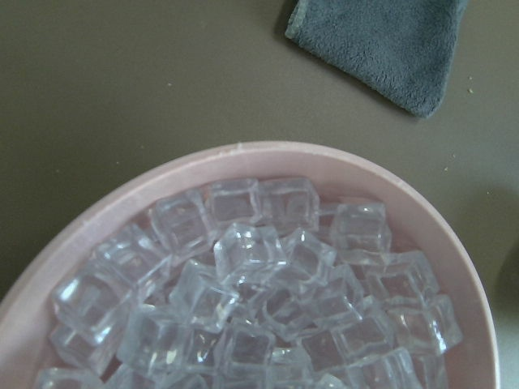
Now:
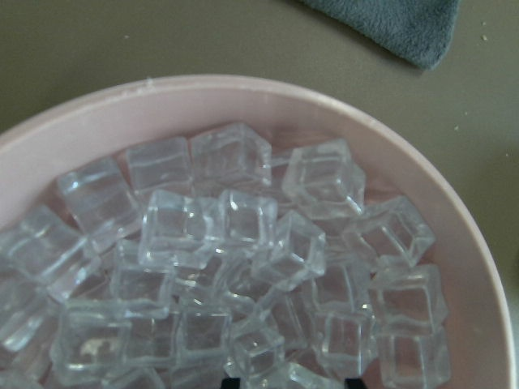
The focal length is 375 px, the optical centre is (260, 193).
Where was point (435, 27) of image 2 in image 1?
[431, 83]
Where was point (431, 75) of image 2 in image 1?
[426, 123]
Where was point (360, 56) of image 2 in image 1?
[367, 105]
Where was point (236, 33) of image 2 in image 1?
[262, 83]
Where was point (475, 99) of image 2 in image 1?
[462, 143]
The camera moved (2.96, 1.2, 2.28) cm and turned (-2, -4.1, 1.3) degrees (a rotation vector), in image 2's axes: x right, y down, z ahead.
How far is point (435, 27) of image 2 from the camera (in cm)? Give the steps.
Same point in image 1: (431, 83)
Lens distortion: small
Corrected for the turn = (431, 83) rotated by (2, 4.1, -1.3) degrees = (464, 60)
Parallax in y = 60 - 27 = 33 px
Pixels from centre = 60 - 193 = -133 px
Depth = (focal length * move down - pixels from centre * move ahead) / parallax = (375 * 1.2 - (-133) * 2.28) / 33 = (450 - (-303.24)) / 33 = 753.24 / 33 = 22.8 cm
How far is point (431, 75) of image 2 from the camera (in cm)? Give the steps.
Same point in image 1: (426, 123)
Lens distortion: small
Corrected for the turn = (426, 123) rotated by (2, 4.1, -1.3) degrees = (459, 102)
Parallax in x = 459 - 431 = 28 px
Pixels from centre = 459 - 260 = 199 px
Depth = (focal length * move right - pixels from centre * move ahead) / parallax = (375 * 2.96 - 199 * 2.28) / 28 = (1110 - 453.72) / 28 = 656.28 / 28 = 23.4 cm
